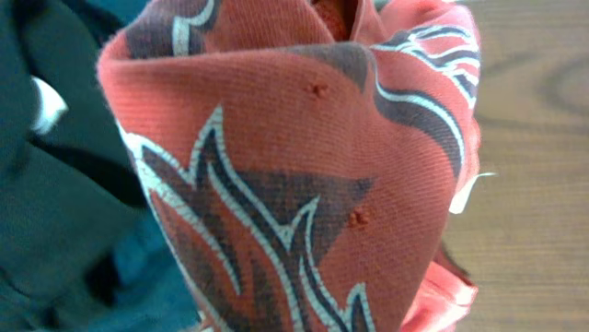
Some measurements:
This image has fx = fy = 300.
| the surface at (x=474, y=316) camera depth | 0.228 metres |
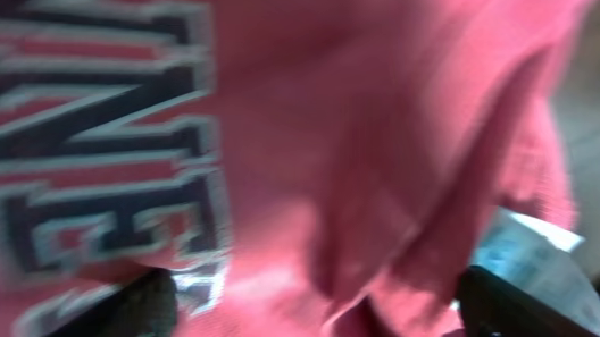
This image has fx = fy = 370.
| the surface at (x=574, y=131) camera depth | 0.223 metres |
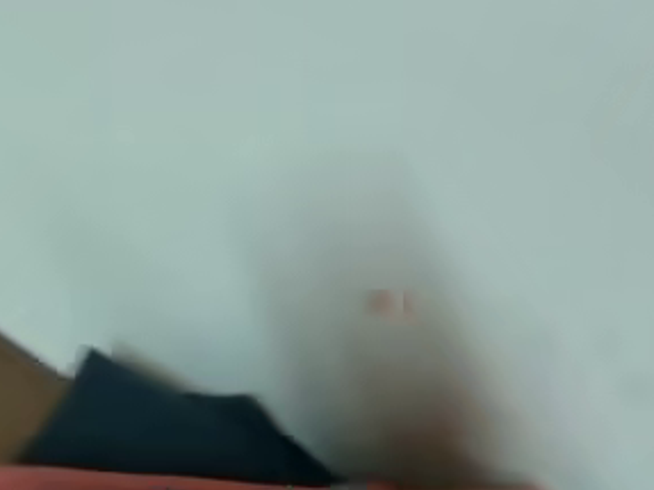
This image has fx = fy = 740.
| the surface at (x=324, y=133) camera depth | 0.247 metres |
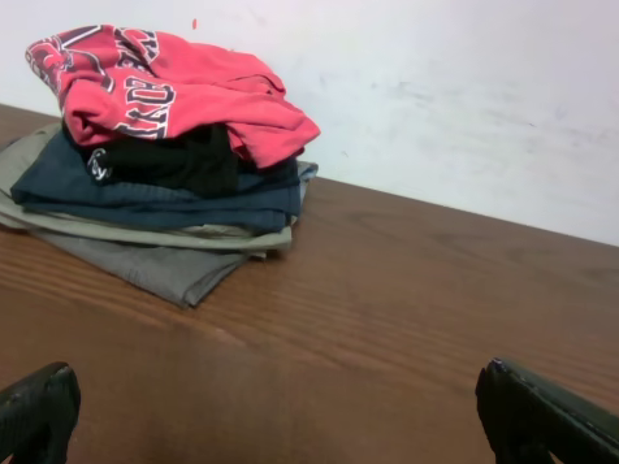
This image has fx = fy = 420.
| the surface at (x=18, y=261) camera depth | 0.330 metres |
